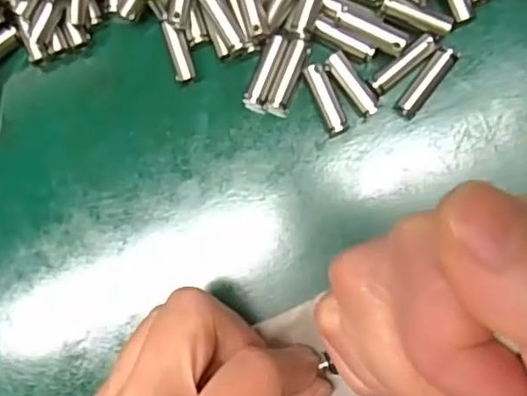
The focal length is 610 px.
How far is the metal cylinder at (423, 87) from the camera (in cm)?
20.6
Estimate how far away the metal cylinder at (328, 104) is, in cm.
21.0
